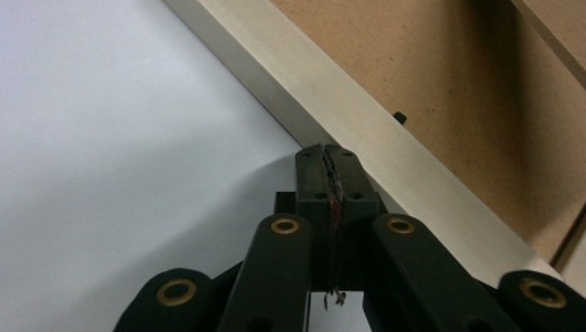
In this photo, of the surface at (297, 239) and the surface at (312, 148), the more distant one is the surface at (312, 148).
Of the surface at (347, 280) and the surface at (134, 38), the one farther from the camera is the surface at (134, 38).
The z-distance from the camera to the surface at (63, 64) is 129 millimeters.
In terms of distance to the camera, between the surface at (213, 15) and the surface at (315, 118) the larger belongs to the surface at (213, 15).
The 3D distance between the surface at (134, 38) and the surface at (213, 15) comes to 37 millimeters.
